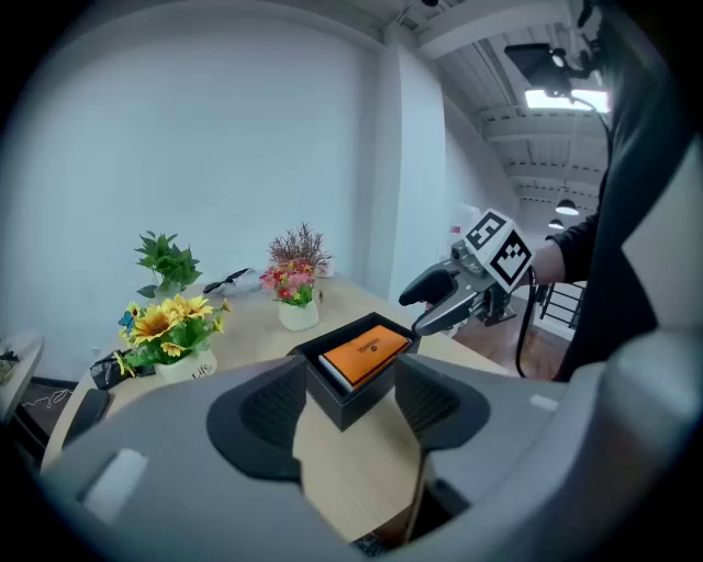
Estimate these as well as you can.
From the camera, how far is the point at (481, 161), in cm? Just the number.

186.6

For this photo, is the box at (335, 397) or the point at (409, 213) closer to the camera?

box at (335, 397)

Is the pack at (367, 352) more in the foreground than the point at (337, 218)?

yes

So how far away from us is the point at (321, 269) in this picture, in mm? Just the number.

897

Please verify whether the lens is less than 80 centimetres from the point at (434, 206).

no

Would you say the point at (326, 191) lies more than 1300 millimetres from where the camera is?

no

